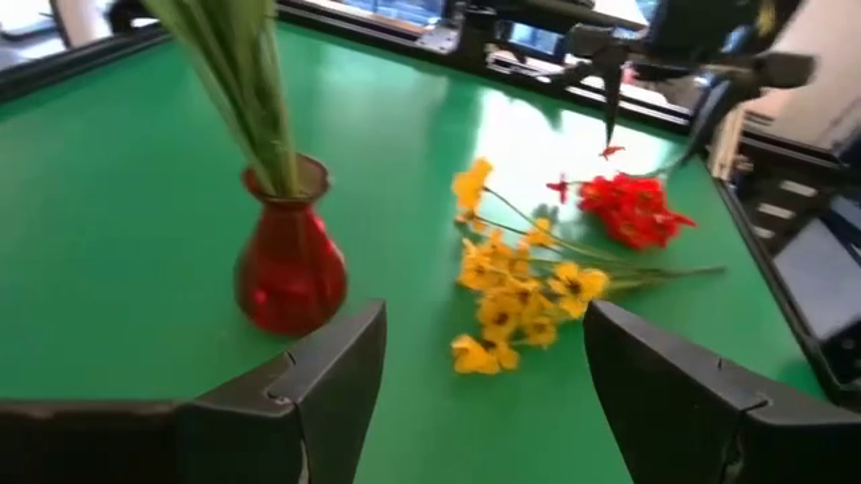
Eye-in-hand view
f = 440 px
**Say whether the red vase is left of the gripper. Reply YES or NO.**
YES.

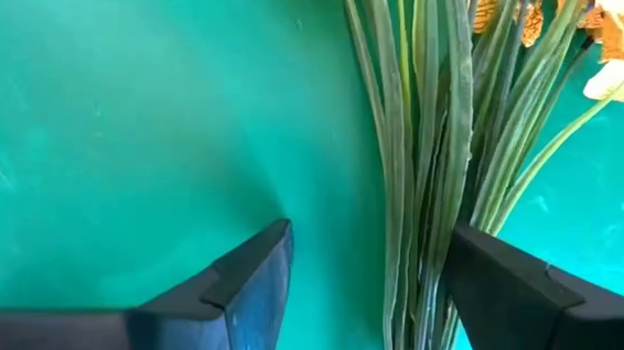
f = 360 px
**Say whether the thin yellow-green stem located at [546, 153] is left of the gripper. Reply YES or NO.**
NO.

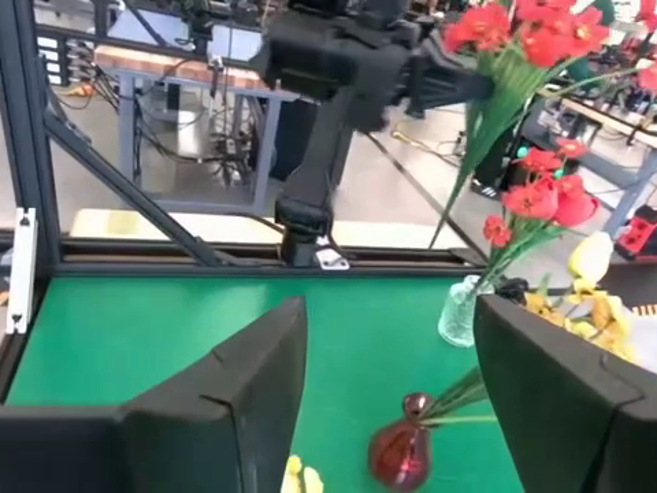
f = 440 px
**Say whether the yellow tulip located at [590, 255] is left of the gripper. Reply YES or NO.**
NO.

